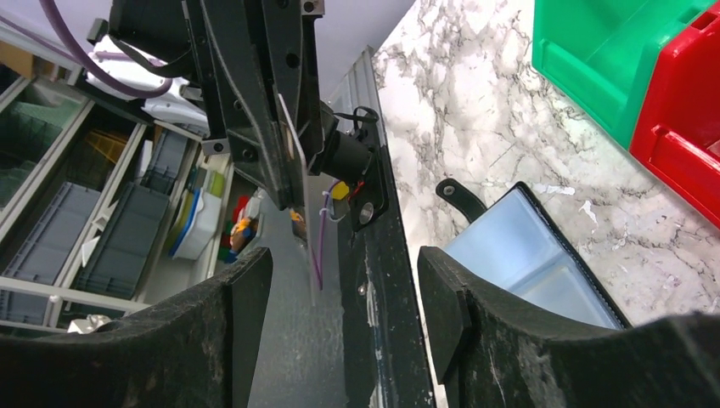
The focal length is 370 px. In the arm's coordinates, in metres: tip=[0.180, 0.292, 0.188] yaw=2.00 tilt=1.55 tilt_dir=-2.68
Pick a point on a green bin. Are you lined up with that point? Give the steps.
Green bin: pixel (601, 38)
Spot straight below the gripper: (570, 334)
Error right in the image ≈ 0.106 m
Error up in the image ≈ 0.195 m
Image right, in the arm's axes = (cos(yaw), sin(yaw)) = (cos(2.00), sin(2.00)) = (-0.416, 0.909)
Image up, in the arm's axes = (-sin(yaw), cos(yaw)) = (-0.909, -0.416)
Move = error right × image right + error up × image up = 0.106 × (-0.416, 0.909) + 0.195 × (-0.909, -0.416) = (-0.221, 0.015) m
Target = tip + move = (0.180, 0.292) + (-0.221, 0.015) = (-0.041, 0.307) m
Distance to move = √((-0.221)² + 0.015²) = 0.222 m
Lined up (within 0.02 m)? 0.222 ≥ 0.02, so no
